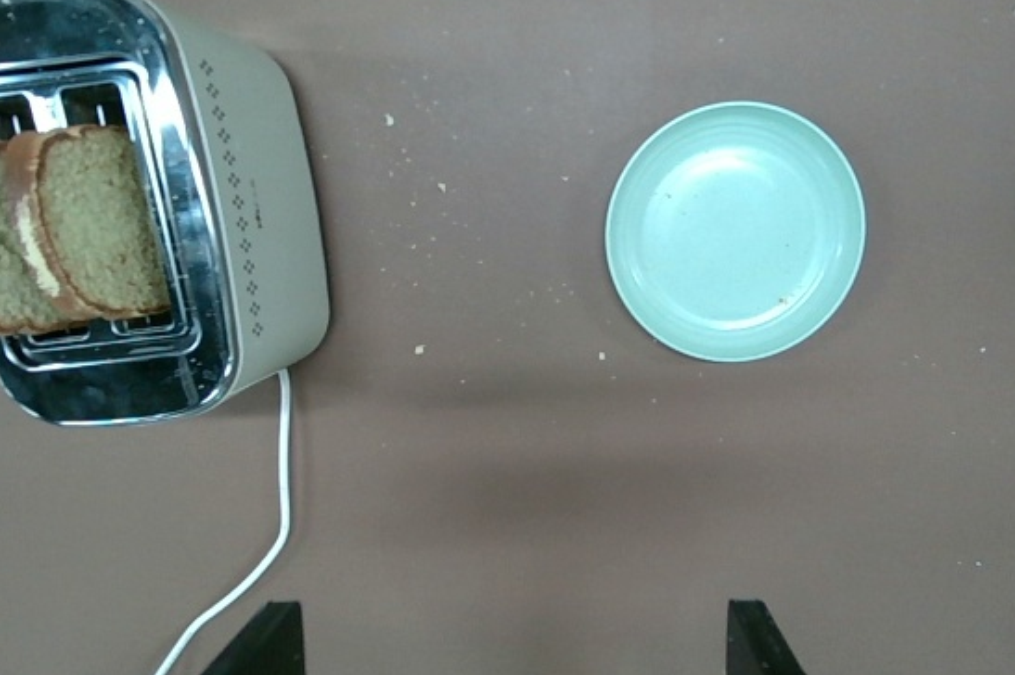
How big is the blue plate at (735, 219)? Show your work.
Actual size ≈ 19.8 cm
Opposite edges: (734, 102), (734, 360)
Apparent size = 360 − 102 = 258 px
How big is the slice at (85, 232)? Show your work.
Actual size ≈ 10.0 cm
Opposite edges: (61, 129), (104, 315)
Apparent size = √((104 − 61)² + (315 − 129)²) = 191 px
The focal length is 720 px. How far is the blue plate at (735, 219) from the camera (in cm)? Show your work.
Depth = focal length × actual size ÷ apparent size = 720 × 19.8 ÷ 258 = 55.3 cm
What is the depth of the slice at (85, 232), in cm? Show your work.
Depth = focal length × actual size ÷ apparent size = 720 × 10.0 ÷ 191 = 37.7 cm
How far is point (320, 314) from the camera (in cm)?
56.3
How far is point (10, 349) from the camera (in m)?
0.419
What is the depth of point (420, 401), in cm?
60.8
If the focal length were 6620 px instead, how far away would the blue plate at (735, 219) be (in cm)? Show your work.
Depth = focal length × actual size ÷ apparent size = 6620 × 19.8 ÷ 258 = 508.0 cm
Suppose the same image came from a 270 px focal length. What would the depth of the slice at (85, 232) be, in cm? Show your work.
Depth = focal length × actual size ÷ apparent size = 270 × 10.0 ÷ 191 = 14.1 cm
